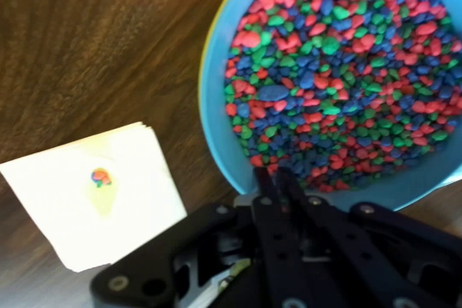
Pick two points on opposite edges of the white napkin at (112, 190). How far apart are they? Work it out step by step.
Real span: about 12.6 cm
Edge pixels: (34, 222), (167, 169)
Apparent span = sqrt((167 - 34)^2 + (222 - 169)^2) = 143 px
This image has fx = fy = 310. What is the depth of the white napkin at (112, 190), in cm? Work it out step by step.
Distance from the camera = focal length * real span / apparent span = 310 * 12.6 / 143 = 27.3 cm
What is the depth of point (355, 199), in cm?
21.8
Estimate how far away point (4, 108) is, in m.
0.227
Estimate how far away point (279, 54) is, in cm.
18.6
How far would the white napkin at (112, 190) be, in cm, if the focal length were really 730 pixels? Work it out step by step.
Distance from the camera = focal length * real span / apparent span = 730 * 12.6 / 143 = 64.3 cm
